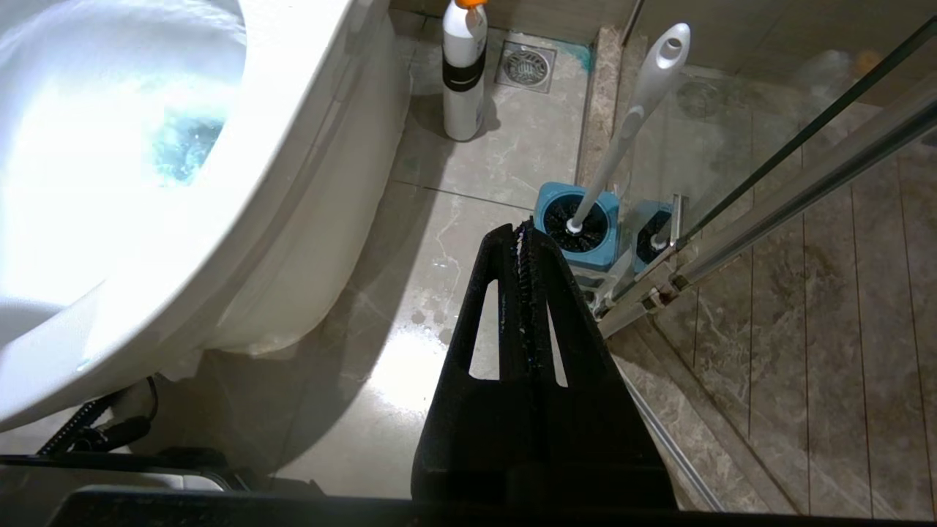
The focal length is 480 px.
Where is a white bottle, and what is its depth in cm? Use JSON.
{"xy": [463, 20], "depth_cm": 58.4}
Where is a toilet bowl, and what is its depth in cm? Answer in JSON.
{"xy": [184, 255], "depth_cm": 30.4}
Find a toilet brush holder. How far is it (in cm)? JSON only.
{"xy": [590, 247], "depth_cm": 56.8}
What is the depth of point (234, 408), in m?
0.659
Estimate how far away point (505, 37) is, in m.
0.889
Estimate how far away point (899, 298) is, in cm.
72.8
